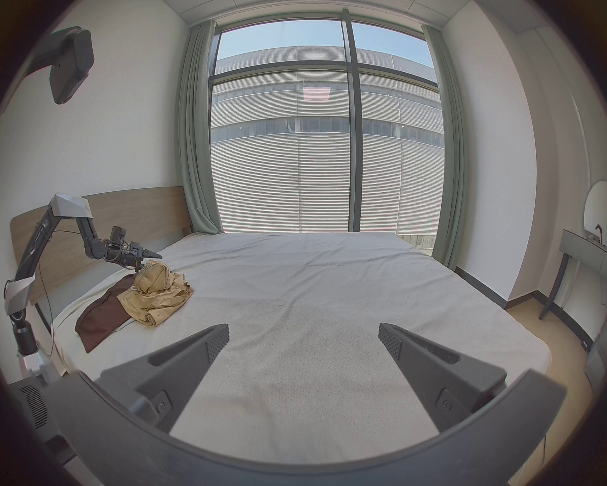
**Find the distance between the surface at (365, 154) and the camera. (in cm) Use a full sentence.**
From where the picture was taken, the surface at (365, 154) is about 130.6 cm away.

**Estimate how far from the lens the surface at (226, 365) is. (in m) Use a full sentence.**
From where the picture was taken, the surface at (226, 365) is about 0.307 m away.

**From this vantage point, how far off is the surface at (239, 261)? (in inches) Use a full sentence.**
The surface at (239, 261) has a depth from the camera of 34.3 in.

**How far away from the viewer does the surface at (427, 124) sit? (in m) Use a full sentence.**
From the viewpoint of this photo, the surface at (427, 124) is 1.170 m away.

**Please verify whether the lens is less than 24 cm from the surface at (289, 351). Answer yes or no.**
no

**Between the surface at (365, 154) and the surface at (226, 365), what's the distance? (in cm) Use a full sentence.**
The vector from the surface at (365, 154) to the surface at (226, 365) has a length of 164.3 cm.

